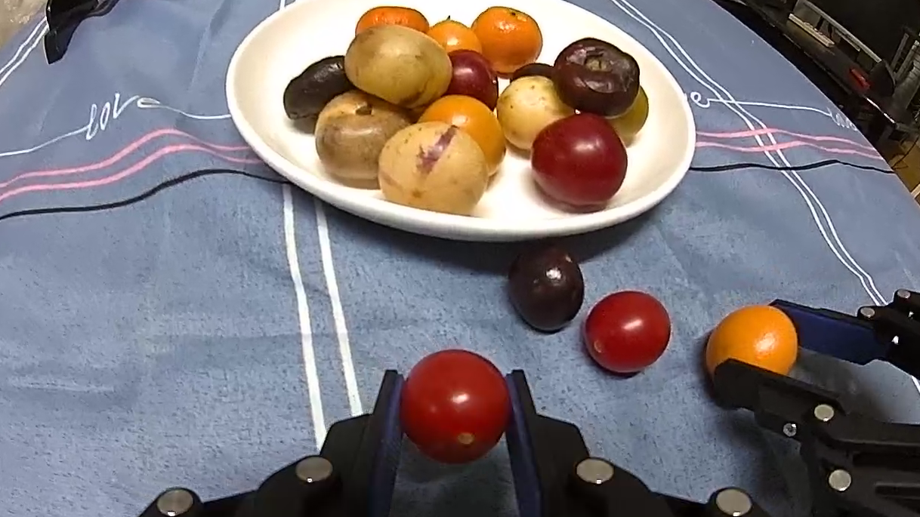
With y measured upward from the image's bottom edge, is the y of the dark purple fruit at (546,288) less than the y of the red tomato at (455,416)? No
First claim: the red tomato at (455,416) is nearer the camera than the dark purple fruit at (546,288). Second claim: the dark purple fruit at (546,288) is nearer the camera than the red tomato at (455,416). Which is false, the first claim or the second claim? The second claim
